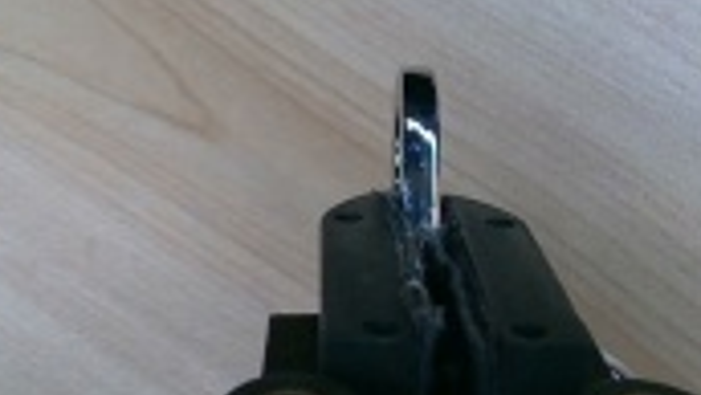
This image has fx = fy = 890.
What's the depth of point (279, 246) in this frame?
15.1 cm.
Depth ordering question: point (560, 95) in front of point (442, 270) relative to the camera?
No.
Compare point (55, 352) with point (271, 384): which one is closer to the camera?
Point (271, 384).
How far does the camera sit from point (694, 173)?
14.6 cm.
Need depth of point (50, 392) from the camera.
15.1 cm.
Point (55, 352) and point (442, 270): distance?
8.4 cm.
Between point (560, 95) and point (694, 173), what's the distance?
2.5 cm.
